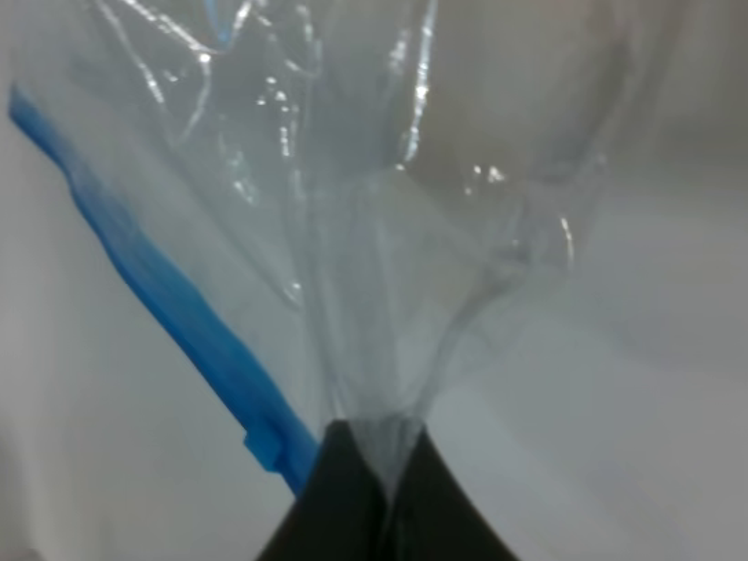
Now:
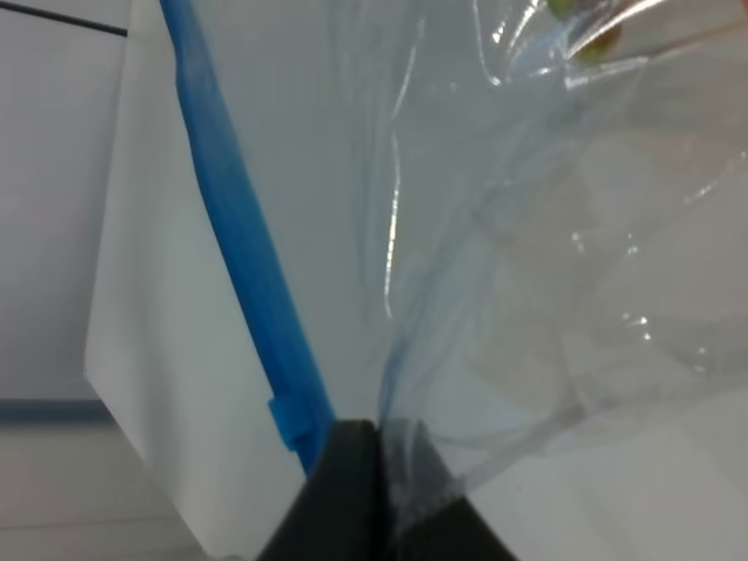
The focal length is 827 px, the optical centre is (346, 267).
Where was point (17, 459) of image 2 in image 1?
out of view
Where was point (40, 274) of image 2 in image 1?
out of view
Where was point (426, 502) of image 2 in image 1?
on the gripper
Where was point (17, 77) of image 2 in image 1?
out of view
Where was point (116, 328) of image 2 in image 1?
out of view
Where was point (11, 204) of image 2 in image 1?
out of view
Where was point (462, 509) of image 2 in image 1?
on the gripper
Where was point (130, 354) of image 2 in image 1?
out of view
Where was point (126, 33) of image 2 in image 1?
out of view
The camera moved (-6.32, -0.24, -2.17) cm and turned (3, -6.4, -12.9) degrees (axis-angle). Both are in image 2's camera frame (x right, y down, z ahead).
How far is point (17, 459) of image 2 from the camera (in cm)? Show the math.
Match in image 1: out of view, so can't triangulate
Depth ≈ 80.8 cm
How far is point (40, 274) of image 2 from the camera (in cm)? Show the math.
Match in image 1: out of view, so can't triangulate
Depth ≈ 78.2 cm
